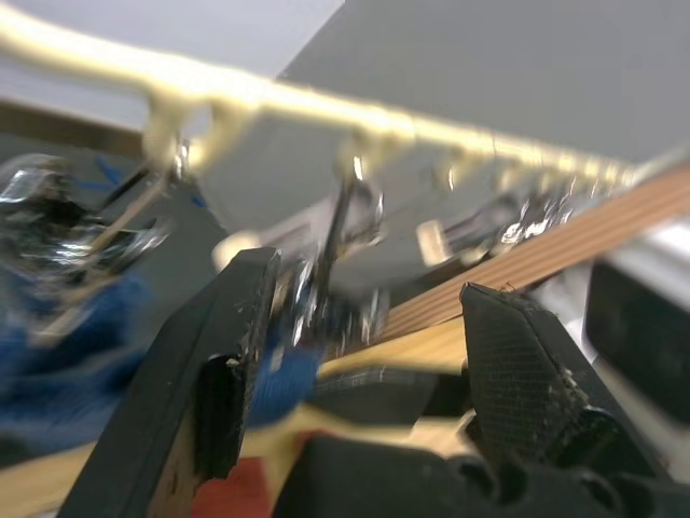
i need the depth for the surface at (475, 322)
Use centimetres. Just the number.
9.5
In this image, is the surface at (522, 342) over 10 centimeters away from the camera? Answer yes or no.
no
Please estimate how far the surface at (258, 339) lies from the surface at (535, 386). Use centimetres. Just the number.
4.8
